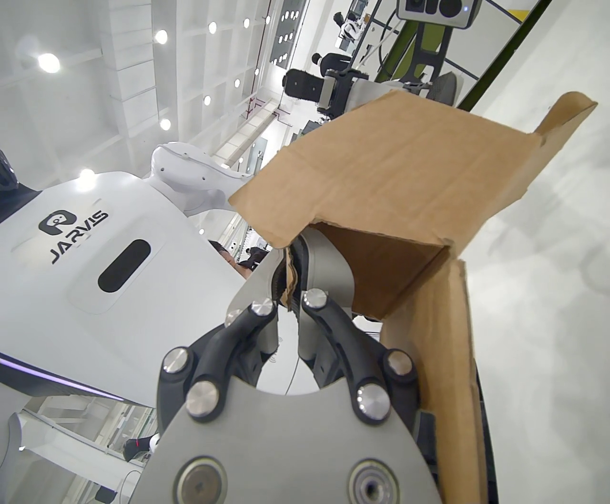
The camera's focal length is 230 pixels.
Relative to the camera, pixel x=278, y=281 sits at a depth of 10 cm.
The estimated distance from pixel x=308, y=44 to pixel x=67, y=59 is 473 cm.
Given pixel x=55, y=97 and pixel x=163, y=120, the farther one from the lens is pixel x=163, y=120.
When pixel x=67, y=59 and pixel x=106, y=405 are compared by distance to the camera, the closer is pixel x=67, y=59.
Pixel x=308, y=44 lies at roughly 510 cm from the camera.
The camera sees pixel x=522, y=213 at a depth of 28 cm.
The distance separating pixel x=55, y=97 and pixel x=106, y=405 is roughly 444 cm.
